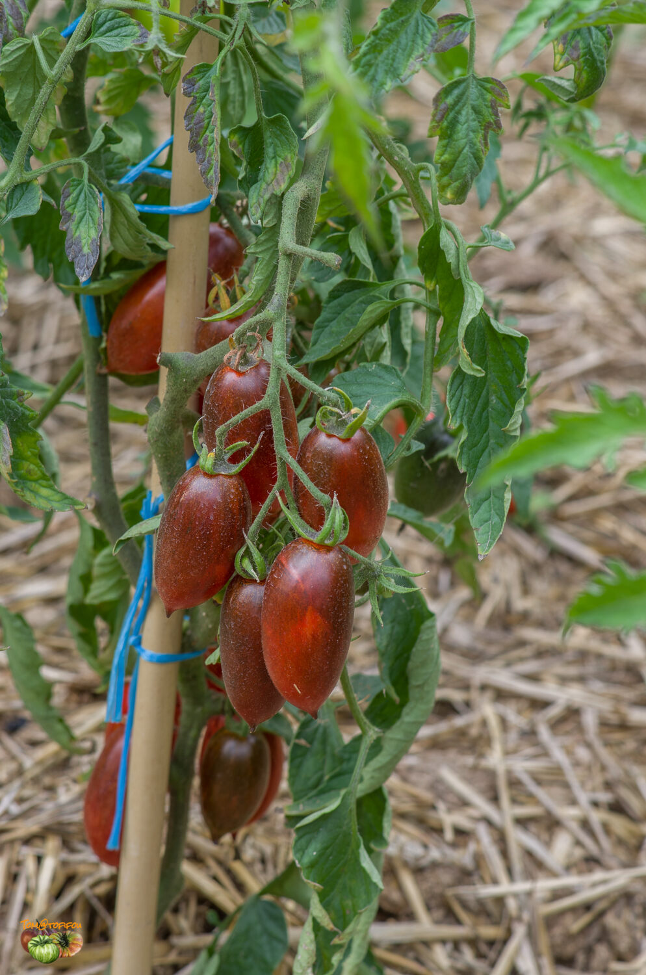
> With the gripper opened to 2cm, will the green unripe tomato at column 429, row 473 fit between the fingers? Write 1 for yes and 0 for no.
0
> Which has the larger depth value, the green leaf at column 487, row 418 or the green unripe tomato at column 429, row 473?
Ranking the green leaf at column 487, row 418 and the green unripe tomato at column 429, row 473 by depth, the farther comes out as the green unripe tomato.
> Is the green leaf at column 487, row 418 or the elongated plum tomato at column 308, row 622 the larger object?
In actual size, the bigger of the green leaf at column 487, row 418 and the elongated plum tomato at column 308, row 622 is the green leaf.
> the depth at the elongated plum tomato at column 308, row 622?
Measured from the camera, the elongated plum tomato at column 308, row 622 is 50.0cm away.
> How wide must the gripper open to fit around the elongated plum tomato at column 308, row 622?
The span of the elongated plum tomato at column 308, row 622 from edge to edge is 3.3cm.
